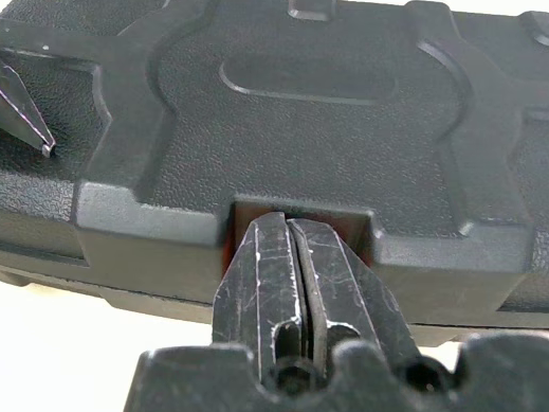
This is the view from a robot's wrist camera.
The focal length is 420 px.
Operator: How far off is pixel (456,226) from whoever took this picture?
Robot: The distance from the camera to pixel (456,226) is 4.3 inches.
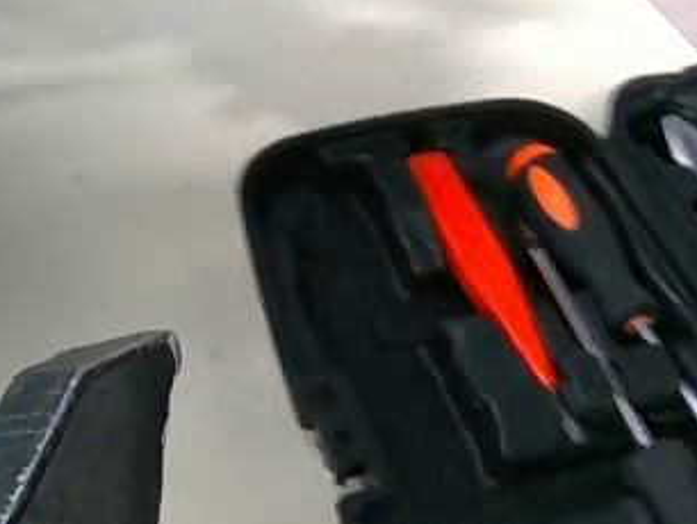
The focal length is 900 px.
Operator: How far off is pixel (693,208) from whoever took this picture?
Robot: The distance from the camera to pixel (693,208) is 12.7 inches.
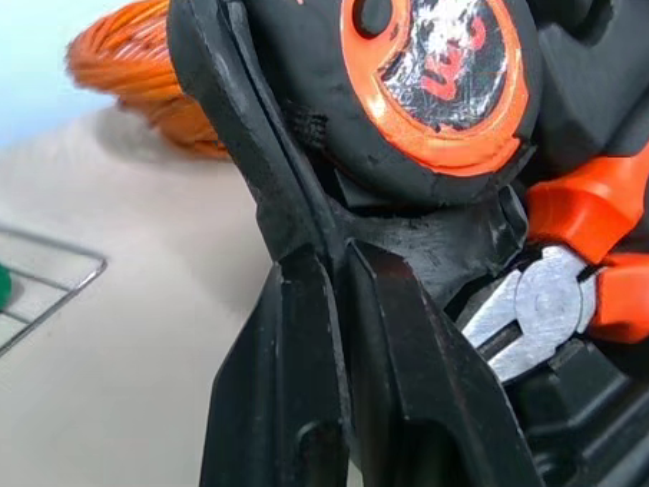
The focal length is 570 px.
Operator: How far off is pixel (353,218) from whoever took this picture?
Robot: The distance from the camera to pixel (353,218) is 4.3 inches.
